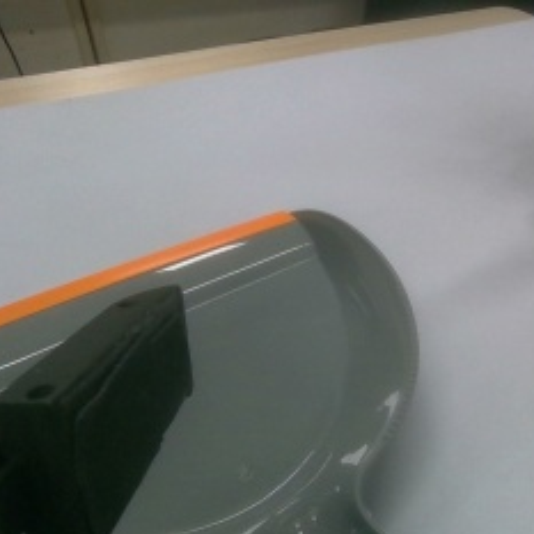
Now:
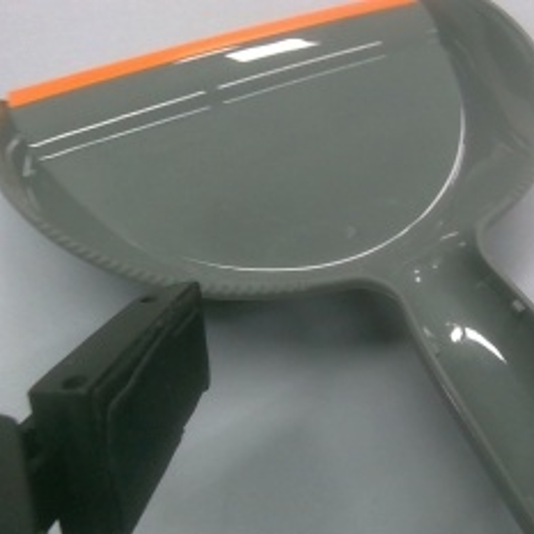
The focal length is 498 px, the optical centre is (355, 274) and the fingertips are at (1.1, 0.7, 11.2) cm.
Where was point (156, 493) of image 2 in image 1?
out of view
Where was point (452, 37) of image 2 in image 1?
[328, 255]
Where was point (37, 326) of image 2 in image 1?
out of view
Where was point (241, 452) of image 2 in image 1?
out of view
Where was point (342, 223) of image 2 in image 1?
[237, 462]
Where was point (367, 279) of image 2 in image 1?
out of view
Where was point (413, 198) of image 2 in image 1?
[302, 437]
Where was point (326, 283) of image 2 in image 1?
out of view
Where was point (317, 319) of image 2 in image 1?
out of view
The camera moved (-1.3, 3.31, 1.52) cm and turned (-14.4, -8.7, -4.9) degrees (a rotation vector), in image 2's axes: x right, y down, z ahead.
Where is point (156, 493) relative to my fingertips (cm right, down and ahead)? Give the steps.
In image 1: out of view, so can't triangulate
Depth by eye ≈ 11.9 cm
Right of the camera = (x - centre x) · depth / focal length = (156 - 355) · 11.9 / 498 = -4.8 cm
Down from the camera = (y - centre y) · depth / focal length = (493 - 274) · 11.9 / 498 = 5.2 cm
Offset = (right, down, depth) - fingertips = (-4.8, 5.2, 11.9) - (1.1, 0.7, 11.2) = (-5.9, 4.5, 0.7) cm
Would the fingertips close on that exact spot? no
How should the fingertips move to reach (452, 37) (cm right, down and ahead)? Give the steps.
In image 1: (328, 255)
Lens distortion: small
With the camera's turn undone = (328, 255) rotated by (14.4, 8.7, 4.9) degrees = (412, 126)
Disparity in y = 126 - 37 = 89 px
Pixels from centre = 126 - 274 = -148 px
Depth = (focal length · move down - pixels from centre · move ahead) / disparity = (498 · 3.31 - (-148) · 1.52) / 89 = (1648.38 - (-224.96)) / 89 = 1873.34 / 89 = 21.0 cm
Right of the camera = (x - centre x) · depth / focal length = (452 - 355) · 21.0 / 498 = 4.1 cm
Down from the camera = (y - centre y) · depth / focal length = (37 - 274) · 21.0 / 498 = -10.0 cm
Offset = (right, down, depth) - fingertips = (4.1, -10.0, 21.0) - (1.1, 0.7, 11.2) = (3.0, -10.7, 9.8) cm
Would the fingertips close on that exact spot? no
